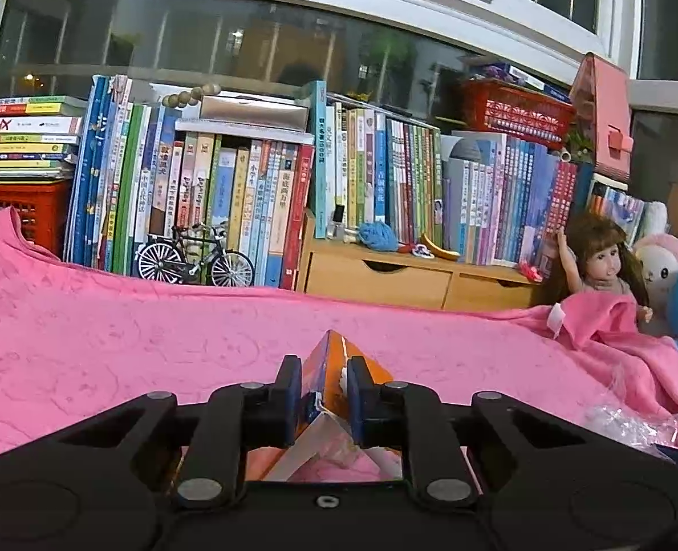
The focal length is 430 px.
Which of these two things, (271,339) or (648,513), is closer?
(648,513)

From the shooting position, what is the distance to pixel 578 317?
1.974 ft

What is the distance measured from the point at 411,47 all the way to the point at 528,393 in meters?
0.721

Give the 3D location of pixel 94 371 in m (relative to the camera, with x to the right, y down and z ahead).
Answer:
(-0.230, 0.093, 0.349)

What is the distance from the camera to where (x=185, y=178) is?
1.927ft

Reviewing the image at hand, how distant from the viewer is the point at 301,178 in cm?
59.8

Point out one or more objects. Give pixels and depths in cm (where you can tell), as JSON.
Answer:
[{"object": "pink blanket", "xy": [102, 349], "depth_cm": 38.7}, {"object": "flattened orange carton", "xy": [376, 369]}]

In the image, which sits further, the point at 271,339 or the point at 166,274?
the point at 166,274

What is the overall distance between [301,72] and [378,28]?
0.621 feet

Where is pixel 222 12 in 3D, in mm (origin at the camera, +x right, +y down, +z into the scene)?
(-235, -534, 726)

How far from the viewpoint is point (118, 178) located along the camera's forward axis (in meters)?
0.541

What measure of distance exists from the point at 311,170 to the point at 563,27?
677 mm

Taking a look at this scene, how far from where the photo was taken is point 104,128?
1.631ft

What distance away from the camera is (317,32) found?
0.781 metres

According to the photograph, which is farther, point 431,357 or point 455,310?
point 455,310

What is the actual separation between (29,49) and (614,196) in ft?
4.127

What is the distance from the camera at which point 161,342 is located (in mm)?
431

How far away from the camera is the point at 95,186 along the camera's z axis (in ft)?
1.720
